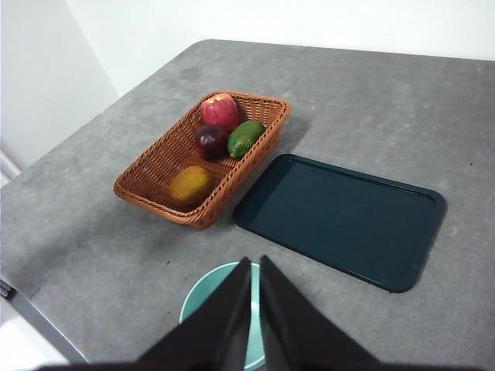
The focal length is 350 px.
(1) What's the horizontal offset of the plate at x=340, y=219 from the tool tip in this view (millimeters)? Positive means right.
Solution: 122
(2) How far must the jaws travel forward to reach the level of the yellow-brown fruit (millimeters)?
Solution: 399
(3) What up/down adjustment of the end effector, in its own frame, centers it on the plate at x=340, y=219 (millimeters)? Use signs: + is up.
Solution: -151
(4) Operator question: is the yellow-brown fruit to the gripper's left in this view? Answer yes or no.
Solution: Yes.
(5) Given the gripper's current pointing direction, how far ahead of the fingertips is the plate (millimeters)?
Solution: 334
